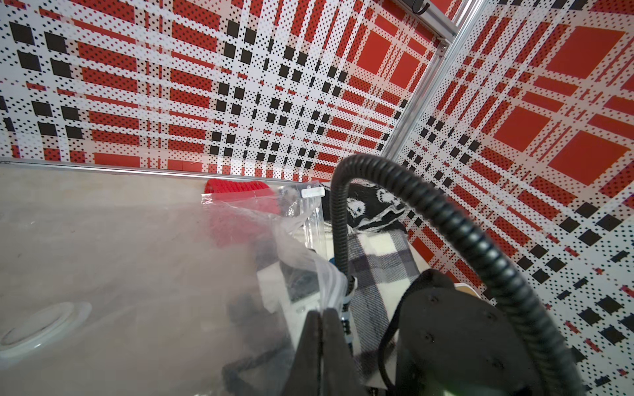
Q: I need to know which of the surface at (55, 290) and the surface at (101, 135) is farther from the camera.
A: The surface at (101, 135)
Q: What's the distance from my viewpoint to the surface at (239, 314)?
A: 293 mm
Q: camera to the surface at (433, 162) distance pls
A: 633 mm
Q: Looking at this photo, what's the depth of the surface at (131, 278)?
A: 279 mm
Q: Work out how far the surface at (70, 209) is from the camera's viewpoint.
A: 317 mm
